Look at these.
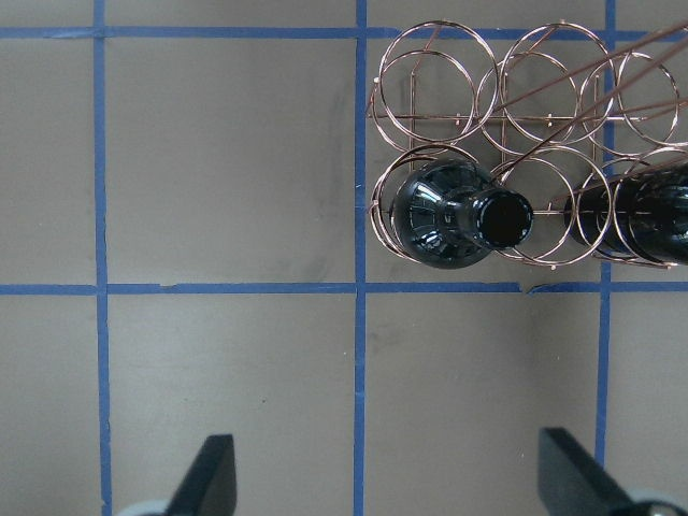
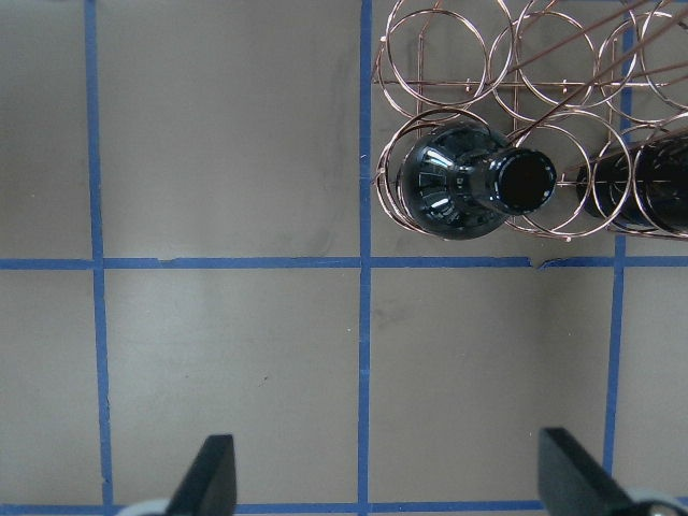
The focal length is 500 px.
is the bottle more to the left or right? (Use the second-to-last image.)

Right

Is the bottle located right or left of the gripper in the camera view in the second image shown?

Right

